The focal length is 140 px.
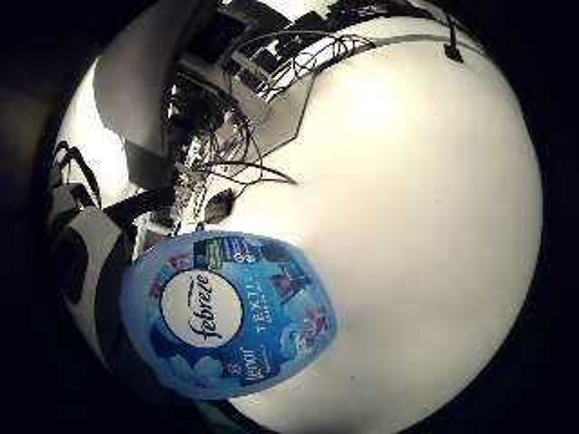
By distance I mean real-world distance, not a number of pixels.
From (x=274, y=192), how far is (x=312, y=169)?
0.061 metres

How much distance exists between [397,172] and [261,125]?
298mm

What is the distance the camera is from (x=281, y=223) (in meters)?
0.150

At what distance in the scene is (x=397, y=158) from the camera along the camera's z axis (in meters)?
0.084

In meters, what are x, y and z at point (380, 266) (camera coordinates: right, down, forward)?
(0.054, 0.036, 0.072)

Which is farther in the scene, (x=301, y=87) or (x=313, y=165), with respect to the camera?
(x=301, y=87)

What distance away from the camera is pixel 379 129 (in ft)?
0.336

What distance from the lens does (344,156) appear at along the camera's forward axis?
12.1 cm

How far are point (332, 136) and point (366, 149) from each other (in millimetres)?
50

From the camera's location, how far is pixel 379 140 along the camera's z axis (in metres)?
0.100

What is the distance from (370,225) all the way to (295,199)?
0.266 feet

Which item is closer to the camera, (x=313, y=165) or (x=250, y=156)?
(x=313, y=165)

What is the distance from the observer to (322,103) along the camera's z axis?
173mm

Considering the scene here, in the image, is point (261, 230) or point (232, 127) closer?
point (261, 230)

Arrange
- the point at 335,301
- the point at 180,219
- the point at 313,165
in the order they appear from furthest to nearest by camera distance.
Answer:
the point at 180,219 → the point at 313,165 → the point at 335,301

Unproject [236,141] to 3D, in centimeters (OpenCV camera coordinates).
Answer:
(-16.6, -19.4, 35.1)

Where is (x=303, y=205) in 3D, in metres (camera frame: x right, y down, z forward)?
(0.009, -0.004, 0.137)

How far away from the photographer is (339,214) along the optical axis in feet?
0.348

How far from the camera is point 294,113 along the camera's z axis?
0.673 feet

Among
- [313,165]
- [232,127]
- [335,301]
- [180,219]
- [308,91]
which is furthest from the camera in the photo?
[180,219]

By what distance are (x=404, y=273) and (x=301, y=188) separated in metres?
0.119

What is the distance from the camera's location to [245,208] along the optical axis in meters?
0.222

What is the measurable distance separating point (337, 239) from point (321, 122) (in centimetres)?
15.3
